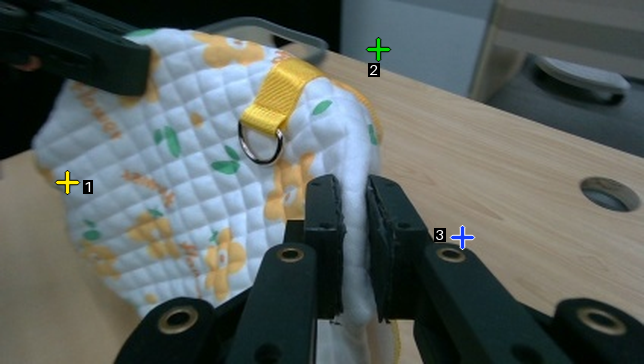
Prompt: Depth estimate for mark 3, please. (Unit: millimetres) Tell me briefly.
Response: 299 millimetres.

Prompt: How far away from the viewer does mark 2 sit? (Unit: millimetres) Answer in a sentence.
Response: The depth is 1514 millimetres.

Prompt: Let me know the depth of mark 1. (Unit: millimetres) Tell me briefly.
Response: Approximately 179 millimetres.

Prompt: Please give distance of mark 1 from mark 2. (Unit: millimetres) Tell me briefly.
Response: Best guess: 1522 millimetres.

